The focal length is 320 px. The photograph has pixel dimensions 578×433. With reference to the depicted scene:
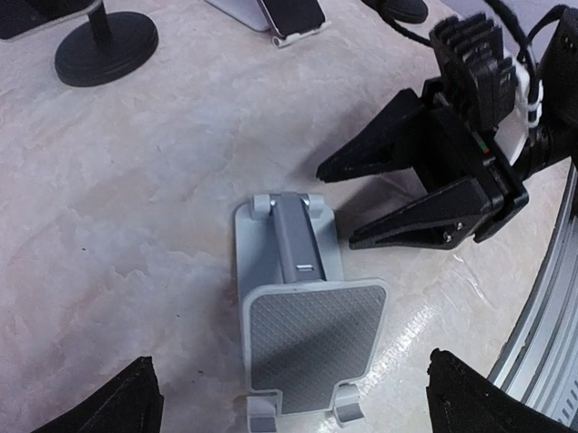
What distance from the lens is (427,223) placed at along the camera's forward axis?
6.17 inches

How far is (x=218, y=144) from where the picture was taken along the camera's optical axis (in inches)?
9.21

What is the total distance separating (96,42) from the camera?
0.244m

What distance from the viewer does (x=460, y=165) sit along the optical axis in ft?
0.529

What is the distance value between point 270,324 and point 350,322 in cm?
3.6

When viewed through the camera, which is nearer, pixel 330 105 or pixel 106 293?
pixel 106 293

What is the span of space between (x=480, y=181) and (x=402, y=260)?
88mm

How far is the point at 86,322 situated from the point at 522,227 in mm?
366

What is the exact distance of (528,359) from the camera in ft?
0.652

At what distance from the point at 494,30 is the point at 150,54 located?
28.5cm

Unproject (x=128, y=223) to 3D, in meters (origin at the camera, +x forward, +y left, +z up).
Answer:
(0.198, 0.107, -0.005)

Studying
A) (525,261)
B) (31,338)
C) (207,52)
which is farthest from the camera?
(207,52)

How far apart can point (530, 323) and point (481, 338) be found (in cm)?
6.3

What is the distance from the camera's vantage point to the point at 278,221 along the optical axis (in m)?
0.182

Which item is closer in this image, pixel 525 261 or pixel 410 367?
pixel 410 367

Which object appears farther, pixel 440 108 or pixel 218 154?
pixel 218 154

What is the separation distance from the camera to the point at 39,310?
161mm

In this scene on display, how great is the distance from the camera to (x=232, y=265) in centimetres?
19.9

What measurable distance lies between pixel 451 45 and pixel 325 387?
0.548ft

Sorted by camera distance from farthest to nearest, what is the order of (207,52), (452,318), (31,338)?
(207,52), (452,318), (31,338)

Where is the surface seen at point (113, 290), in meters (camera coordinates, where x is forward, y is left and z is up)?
(0.178, 0.110, -0.047)

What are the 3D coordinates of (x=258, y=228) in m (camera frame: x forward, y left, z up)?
(0.202, 0.020, -0.008)

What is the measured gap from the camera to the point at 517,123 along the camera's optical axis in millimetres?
128
